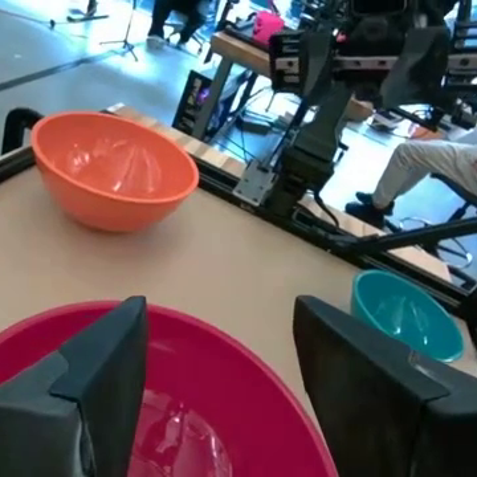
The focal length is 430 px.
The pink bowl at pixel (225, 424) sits 283 mm from the gripper's fingertips.
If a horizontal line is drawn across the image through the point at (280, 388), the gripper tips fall above it.
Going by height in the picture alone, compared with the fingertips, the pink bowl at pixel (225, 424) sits lower.
